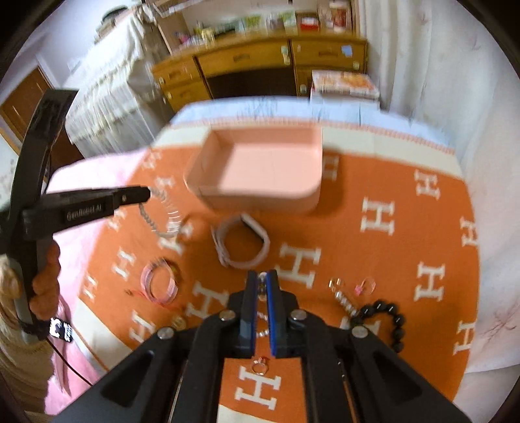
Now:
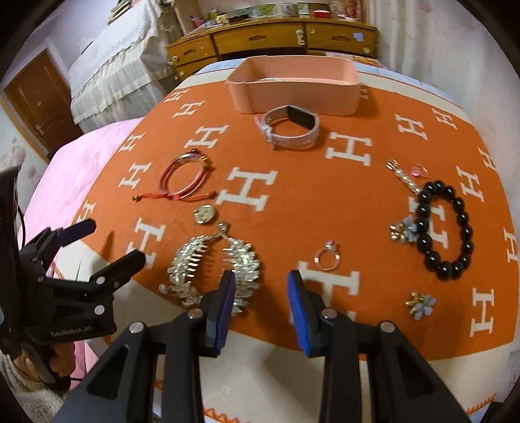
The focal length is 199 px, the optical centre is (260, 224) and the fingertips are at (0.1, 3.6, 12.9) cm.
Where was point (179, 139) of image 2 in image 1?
[155, 234]
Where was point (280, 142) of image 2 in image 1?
[231, 264]
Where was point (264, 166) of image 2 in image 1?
[219, 284]
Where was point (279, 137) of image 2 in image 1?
[229, 261]
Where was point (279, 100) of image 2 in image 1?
[236, 203]
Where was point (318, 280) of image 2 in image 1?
[252, 378]
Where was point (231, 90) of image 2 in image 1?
[190, 191]
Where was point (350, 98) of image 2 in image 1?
[307, 202]
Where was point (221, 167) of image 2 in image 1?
[187, 279]
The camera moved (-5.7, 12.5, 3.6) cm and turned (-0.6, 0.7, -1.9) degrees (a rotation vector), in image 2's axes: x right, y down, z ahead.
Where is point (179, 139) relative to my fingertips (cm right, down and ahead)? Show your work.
Match in image 1: (155, 234)
Lens distortion: too large to triangulate
Depth by eye ≈ 24.4 cm
Right of the camera ≈ -11.4 cm
Down from the camera ≈ -11.9 cm
From the fingertips = (right, down, depth) - fingertips = (-11.4, -11.9, 24.4) - (0.1, 3.6, 12.9) = (-11.5, -15.5, 11.5) cm
Between the fingers? no
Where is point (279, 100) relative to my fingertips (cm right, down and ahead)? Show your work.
Match in image 1: (236, 203)
Lens distortion: too large to triangulate
Depth by eye ≈ 21.1 cm
Right of the camera ≈ 2.3 cm
Down from the camera ≈ -15.2 cm
From the fingertips = (right, down, depth) - fingertips = (2.3, -15.2, 21.1) - (0.1, 3.6, 12.9) = (2.2, -18.8, 8.2) cm
Between the fingers? no
